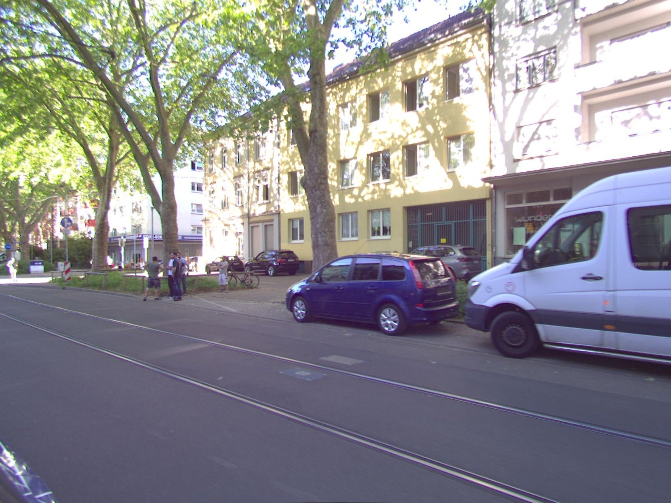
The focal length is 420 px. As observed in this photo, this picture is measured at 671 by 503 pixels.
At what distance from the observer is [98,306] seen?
13.5 m

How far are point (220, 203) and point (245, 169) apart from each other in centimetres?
500

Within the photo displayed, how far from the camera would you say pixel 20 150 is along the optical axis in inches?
1091

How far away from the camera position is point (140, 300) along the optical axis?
15830 millimetres

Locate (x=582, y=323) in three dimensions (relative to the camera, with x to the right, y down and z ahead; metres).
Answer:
(3.32, 0.95, 5.58)

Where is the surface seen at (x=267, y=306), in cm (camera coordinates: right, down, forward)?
(-209, 165, 1297)

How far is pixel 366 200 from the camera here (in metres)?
25.7

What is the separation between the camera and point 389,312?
318 inches

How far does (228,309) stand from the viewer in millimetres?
12590

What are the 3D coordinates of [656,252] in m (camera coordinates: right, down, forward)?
(3.89, 0.01, 5.00)

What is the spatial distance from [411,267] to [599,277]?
322 centimetres

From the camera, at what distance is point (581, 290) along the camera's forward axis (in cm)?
559

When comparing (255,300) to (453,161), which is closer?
(255,300)

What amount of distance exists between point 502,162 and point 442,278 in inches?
550

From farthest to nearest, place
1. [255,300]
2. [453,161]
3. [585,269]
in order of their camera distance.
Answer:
[453,161] → [255,300] → [585,269]

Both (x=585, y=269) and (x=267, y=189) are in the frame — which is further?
(x=267, y=189)

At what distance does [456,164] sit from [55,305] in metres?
18.6

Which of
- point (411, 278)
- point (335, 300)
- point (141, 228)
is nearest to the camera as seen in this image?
point (411, 278)

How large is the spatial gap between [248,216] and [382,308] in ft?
92.1

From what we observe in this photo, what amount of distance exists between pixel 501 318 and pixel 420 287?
152cm

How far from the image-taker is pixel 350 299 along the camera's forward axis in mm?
8784

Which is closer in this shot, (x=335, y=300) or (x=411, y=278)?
(x=411, y=278)

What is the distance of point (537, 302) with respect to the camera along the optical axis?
5.98m
